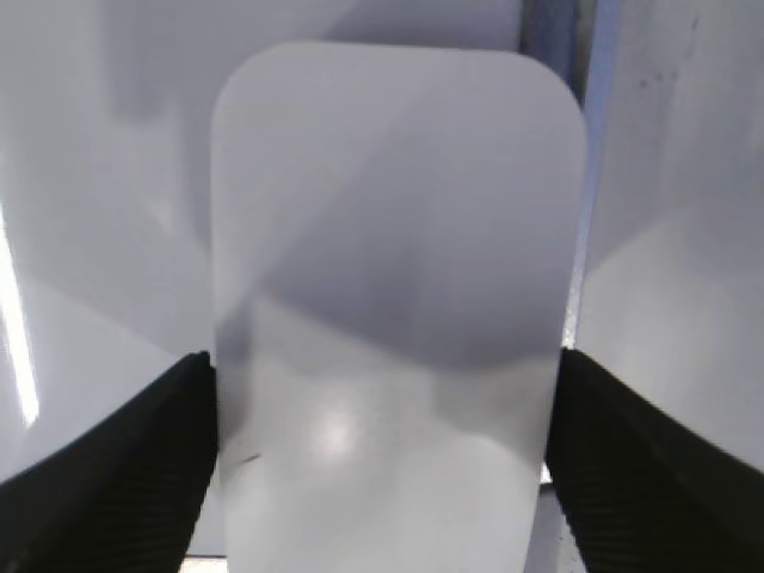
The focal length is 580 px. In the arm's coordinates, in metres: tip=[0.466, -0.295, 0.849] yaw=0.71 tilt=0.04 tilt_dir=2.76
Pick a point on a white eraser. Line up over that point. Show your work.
White eraser: pixel (394, 299)
Spot straight below the gripper: (379, 387)
Offset right in the image ≈ 0.003 m
Offset up in the image ≈ 0.026 m
Image right, in the arm's axes = (cos(yaw), sin(yaw)) = (cos(0.71), sin(0.71)) = (0.758, 0.652)
Image up, in the arm's axes = (-sin(yaw), cos(yaw)) = (-0.652, 0.758)
Move = offset right * image right + offset up * image up = 0.003 * (0.758, 0.652) + 0.026 * (-0.652, 0.758) = (-0.015, 0.022) m
New position = tip + move = (0.466, -0.295) + (-0.015, 0.022) = (0.451, -0.273) m
Distance to move = sqrt((-0.015)^2 + 0.022^2) = 0.027 m
Lined up already (within 0.02 m)? 0.027 >= 0.02, so no
